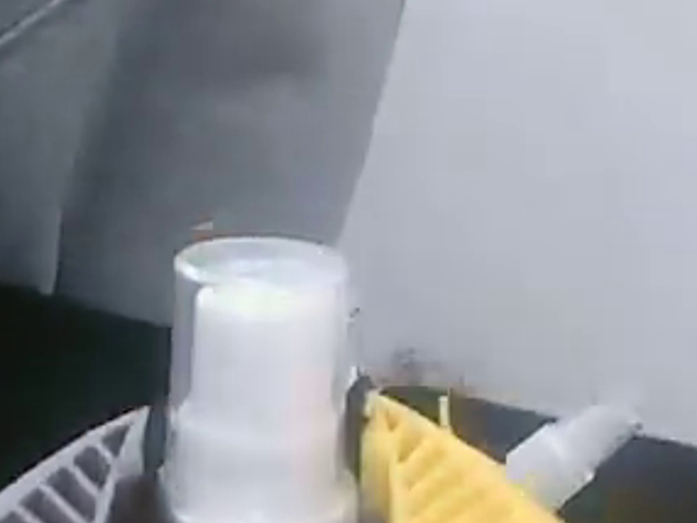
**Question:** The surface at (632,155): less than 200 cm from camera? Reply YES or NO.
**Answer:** YES

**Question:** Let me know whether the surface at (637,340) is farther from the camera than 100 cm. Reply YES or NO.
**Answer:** NO

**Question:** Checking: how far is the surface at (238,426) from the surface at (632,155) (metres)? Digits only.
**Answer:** 0.755

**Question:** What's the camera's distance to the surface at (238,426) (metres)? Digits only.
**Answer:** 0.118

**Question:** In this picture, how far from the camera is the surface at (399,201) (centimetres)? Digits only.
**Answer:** 96.1

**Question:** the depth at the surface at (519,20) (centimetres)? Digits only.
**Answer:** 89.3

